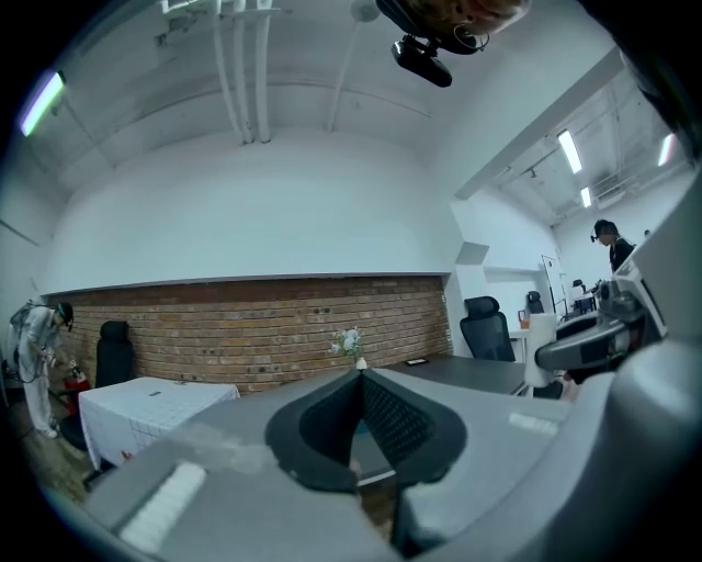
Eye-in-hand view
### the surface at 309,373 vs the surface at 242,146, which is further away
the surface at 242,146

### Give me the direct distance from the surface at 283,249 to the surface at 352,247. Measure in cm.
45.0 centimetres

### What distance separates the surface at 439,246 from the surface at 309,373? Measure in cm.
141.8 centimetres

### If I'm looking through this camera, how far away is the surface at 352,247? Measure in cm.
110.3 centimetres

